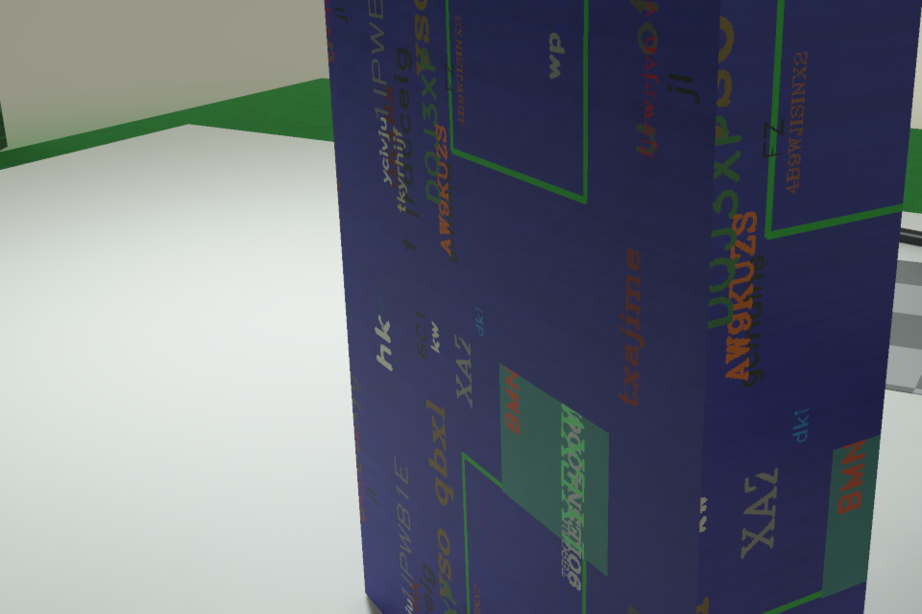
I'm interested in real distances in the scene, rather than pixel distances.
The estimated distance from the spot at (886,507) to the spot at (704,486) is 288 millimetres.
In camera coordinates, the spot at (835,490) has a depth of 274 millimetres.
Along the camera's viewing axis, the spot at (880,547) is 478 millimetres out.
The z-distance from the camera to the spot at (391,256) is 375 millimetres.
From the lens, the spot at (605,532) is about 291 millimetres away.
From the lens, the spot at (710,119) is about 228 millimetres away.
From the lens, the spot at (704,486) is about 253 millimetres away.
